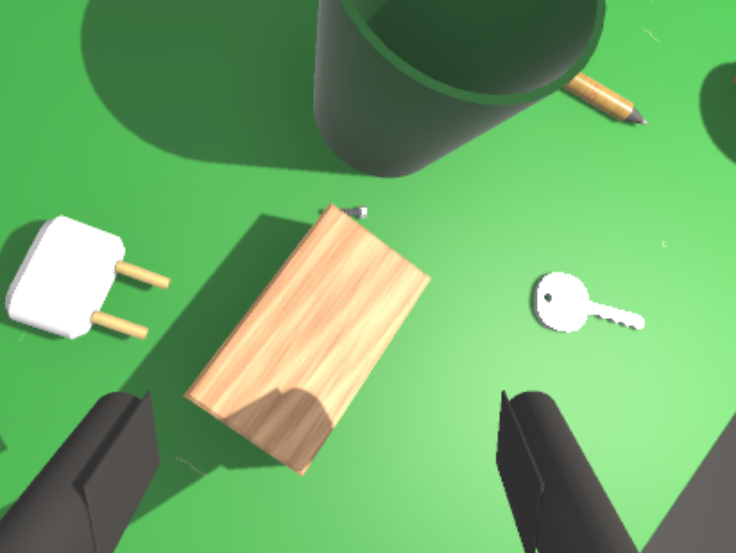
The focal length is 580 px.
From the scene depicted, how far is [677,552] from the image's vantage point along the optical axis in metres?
1.035

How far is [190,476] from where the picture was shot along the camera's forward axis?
0.209 m

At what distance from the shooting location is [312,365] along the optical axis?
0.196 metres

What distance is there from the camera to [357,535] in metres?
0.220

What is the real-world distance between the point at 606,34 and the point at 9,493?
1.076 ft

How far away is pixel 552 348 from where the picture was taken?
0.256 meters

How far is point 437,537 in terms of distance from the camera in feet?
0.745

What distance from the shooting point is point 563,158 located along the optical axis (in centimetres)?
27.6

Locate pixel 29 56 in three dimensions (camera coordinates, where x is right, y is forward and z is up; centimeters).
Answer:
(-12.8, 22.2, 8.3)

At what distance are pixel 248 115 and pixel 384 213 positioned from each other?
69 mm

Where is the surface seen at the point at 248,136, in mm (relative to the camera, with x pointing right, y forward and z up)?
(-49, 238, 57)

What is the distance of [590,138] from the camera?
0.282 m

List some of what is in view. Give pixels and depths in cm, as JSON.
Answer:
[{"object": "key", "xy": [573, 305], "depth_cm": 25.9}, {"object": "charger", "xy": [72, 280], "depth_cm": 19.3}, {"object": "cup", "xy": [445, 0], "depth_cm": 22.8}, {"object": "block", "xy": [310, 340], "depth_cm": 19.7}]
